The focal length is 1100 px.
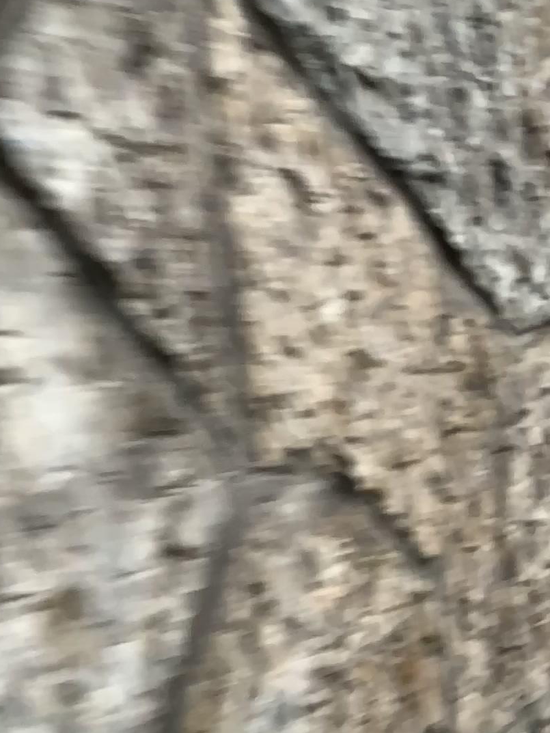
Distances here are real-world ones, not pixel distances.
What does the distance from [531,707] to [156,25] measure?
0.73 metres

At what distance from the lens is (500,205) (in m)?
1.02

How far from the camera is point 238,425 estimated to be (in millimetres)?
749

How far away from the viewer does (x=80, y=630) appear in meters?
0.65

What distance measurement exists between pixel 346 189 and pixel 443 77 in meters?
0.17

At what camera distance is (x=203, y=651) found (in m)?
0.72

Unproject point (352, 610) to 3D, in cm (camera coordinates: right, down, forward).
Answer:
(6, 18, 85)

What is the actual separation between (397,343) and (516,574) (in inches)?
11.4

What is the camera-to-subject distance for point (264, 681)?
2.52 ft

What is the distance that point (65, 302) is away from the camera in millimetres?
639

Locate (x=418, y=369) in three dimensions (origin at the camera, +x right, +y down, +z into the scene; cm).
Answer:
(12, 0, 91)

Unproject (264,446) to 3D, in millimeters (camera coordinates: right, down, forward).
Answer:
(-7, 55, 769)

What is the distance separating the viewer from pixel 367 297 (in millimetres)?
859

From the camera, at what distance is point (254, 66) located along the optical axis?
76 cm

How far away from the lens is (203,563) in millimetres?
720
